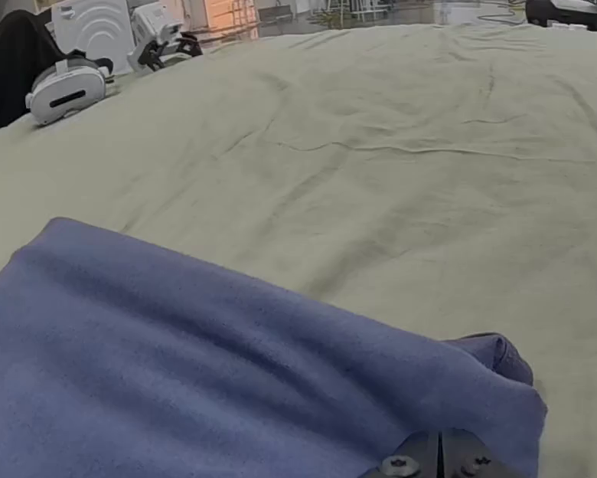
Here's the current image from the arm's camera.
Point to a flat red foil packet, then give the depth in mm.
flat red foil packet not found
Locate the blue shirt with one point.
<161, 398>
